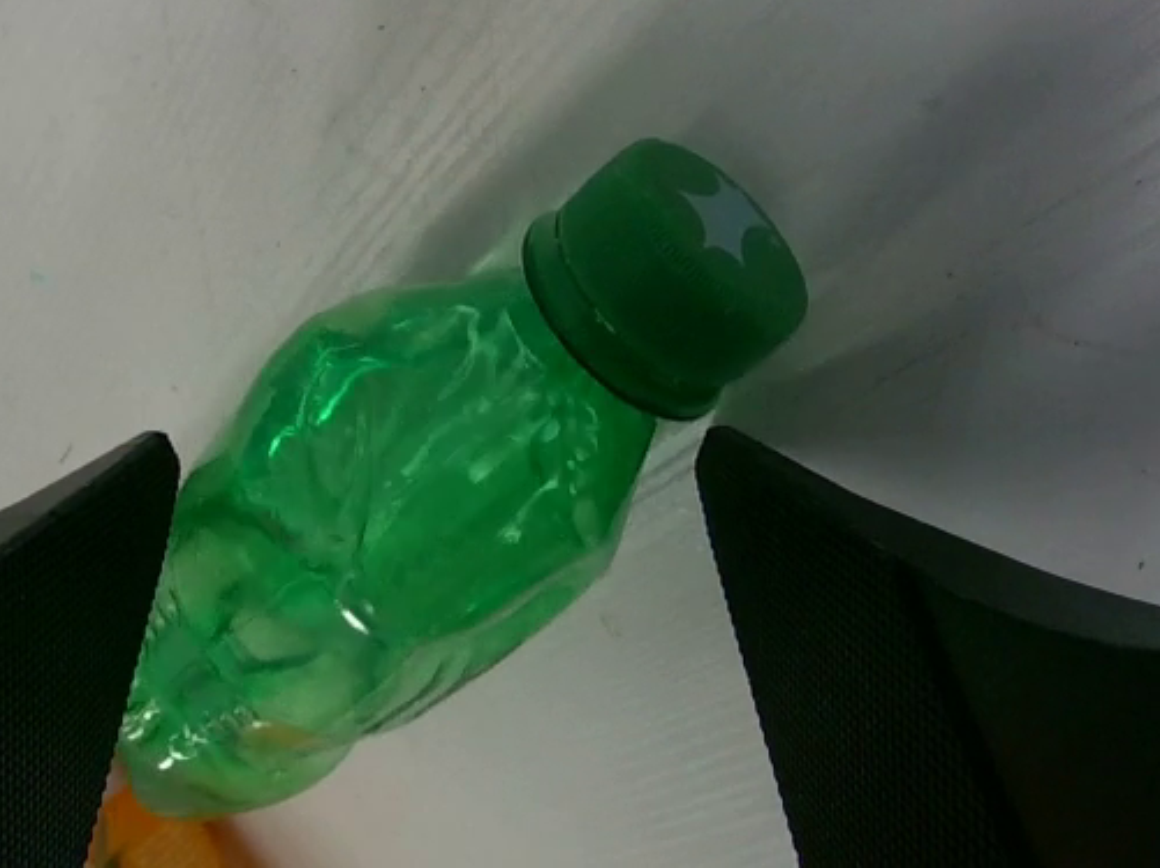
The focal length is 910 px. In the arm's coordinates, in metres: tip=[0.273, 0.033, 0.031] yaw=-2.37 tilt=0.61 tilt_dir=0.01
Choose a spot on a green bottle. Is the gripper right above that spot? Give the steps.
Green bottle: pixel (406, 521)
Where the gripper would land: (438, 436)
Offset right in the picture: about 0.008 m (measured parallel to the ground, though from here the point appears left of the landing spot)
Offset up in the picture: about 0.003 m
Picture right, in the arm's axes = (cos(yaw), sin(yaw)) = (cos(-2.37), sin(-2.37)) = (-0.717, -0.697)
Picture up, in the arm's axes = (-sin(yaw), cos(yaw)) = (0.697, -0.717)
Move = offset right * picture right + offset up * picture up = 0.008 * (-0.717, -0.697) + 0.003 * (0.697, -0.717) = (-0.004, -0.008) m
New position = tip + move = (0.273, 0.033) + (-0.004, -0.008) = (0.269, 0.025) m
Length of the move = sqrt((-0.004)^2 + (-0.008)^2) = 0.009 m
Lined up (within 0.02 m)? 0.009 < 0.02, so yes
